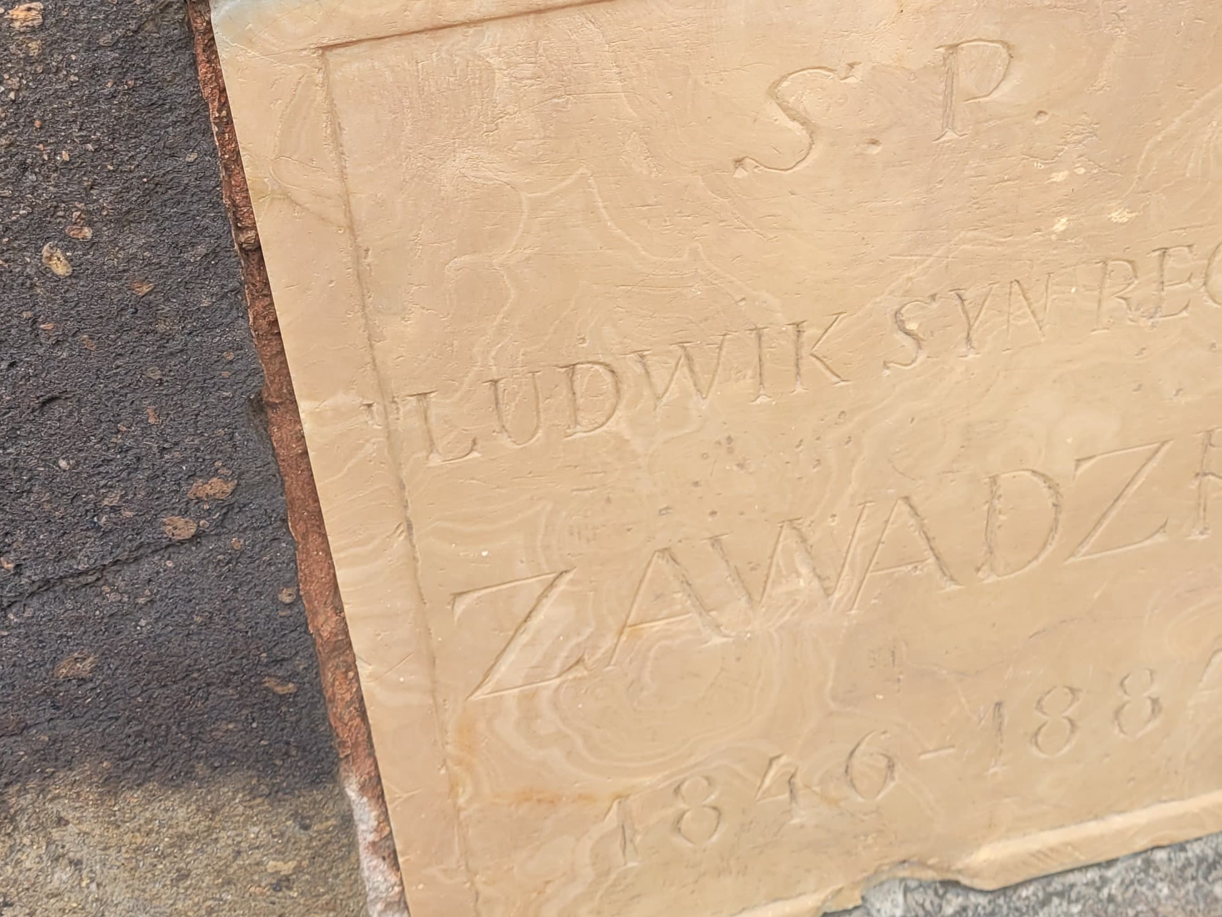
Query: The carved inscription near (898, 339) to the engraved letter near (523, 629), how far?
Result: about 18.7 centimetres
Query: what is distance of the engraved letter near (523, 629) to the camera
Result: about 72.4 centimetres
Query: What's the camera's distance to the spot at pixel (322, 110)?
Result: about 60.7 centimetres
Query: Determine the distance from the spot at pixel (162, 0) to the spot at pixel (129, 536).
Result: about 19.5 centimetres
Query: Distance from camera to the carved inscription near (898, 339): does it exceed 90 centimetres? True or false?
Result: false
